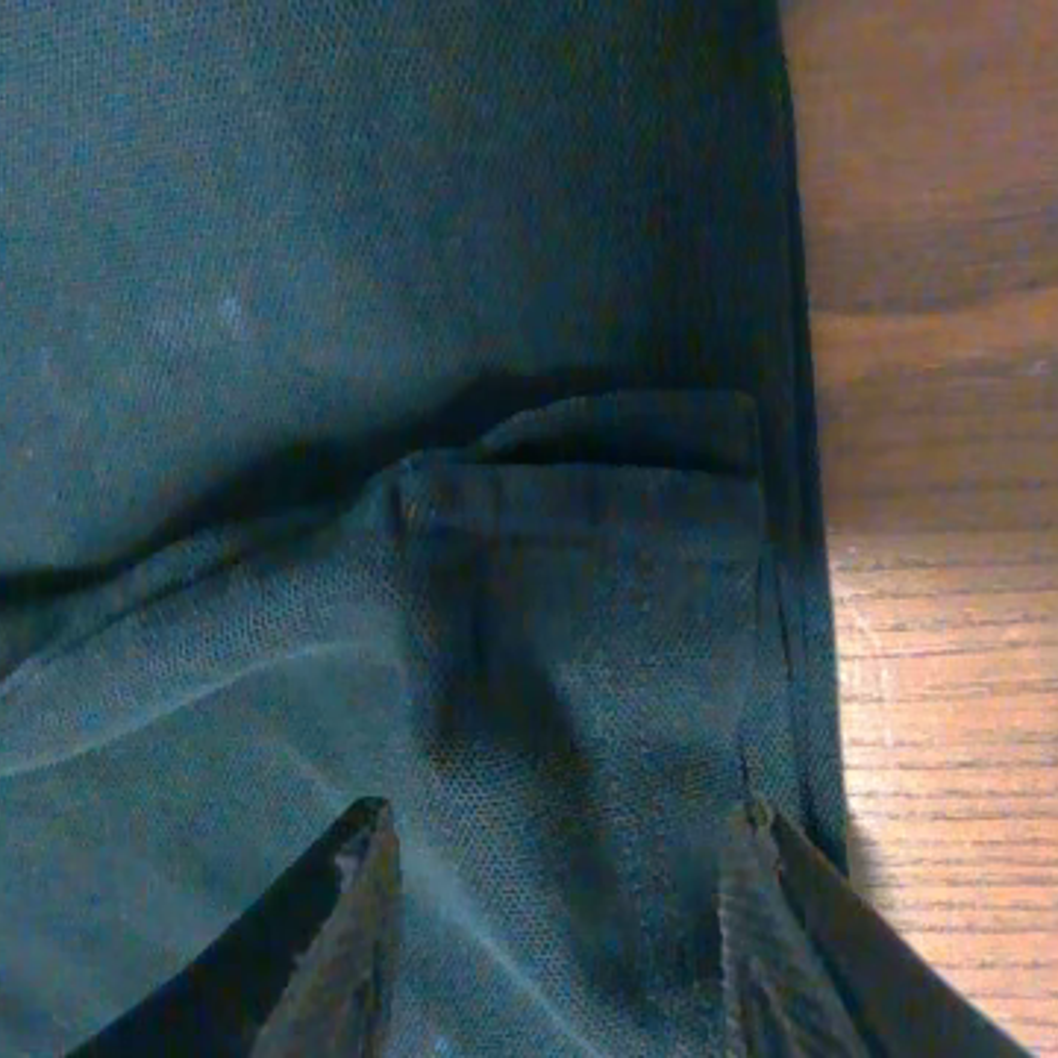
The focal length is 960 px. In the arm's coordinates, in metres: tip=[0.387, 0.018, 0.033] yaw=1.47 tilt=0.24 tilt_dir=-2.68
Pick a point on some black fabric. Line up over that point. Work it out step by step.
Black fabric: pixel (227, 471)
Where the gripper would land: (597, 719)
Offset right in the image ≈ -0.053 m
Offset up in the image ≈ 0.032 m
Image right, in the arm's axes = (cos(yaw), sin(yaw)) = (cos(1.47), sin(1.47)) = (0.101, 0.995)
Image up, in the arm's axes = (-sin(yaw), cos(yaw)) = (-0.995, 0.101)
Move = offset right × image right + offset up × image up = -0.053 × (0.101, 0.995) + 0.032 × (-0.995, 0.101) = (-0.037, -0.050) m
Target = tip + move = (0.387, 0.018) + (-0.037, -0.050) = (0.350, -0.032) m
Distance to move = √((-0.037)² + (-0.050)²) = 0.062 m
Lined up before moving (within 0.02 m)? 0.062 ≥ 0.02, so no
